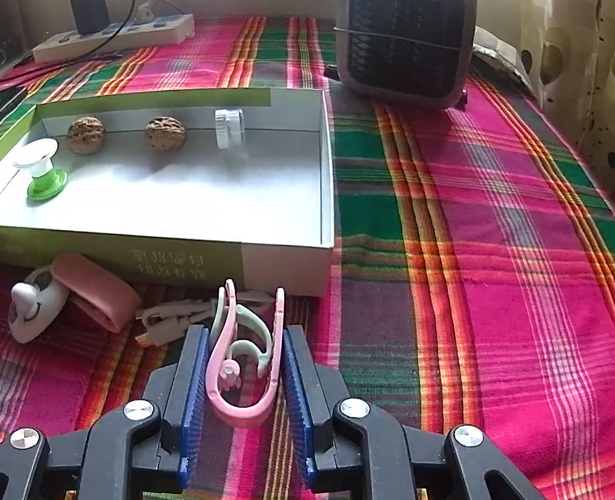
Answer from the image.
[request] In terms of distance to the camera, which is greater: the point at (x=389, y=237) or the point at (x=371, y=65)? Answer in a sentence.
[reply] For the point at (x=389, y=237) versus the point at (x=371, y=65), the deeper object is the point at (x=371, y=65).
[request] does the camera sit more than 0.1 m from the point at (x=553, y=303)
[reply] Yes
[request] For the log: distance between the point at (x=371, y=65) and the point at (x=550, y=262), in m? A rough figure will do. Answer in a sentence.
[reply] Taking depth into account, the point at (x=371, y=65) and the point at (x=550, y=262) are 0.21 m apart.
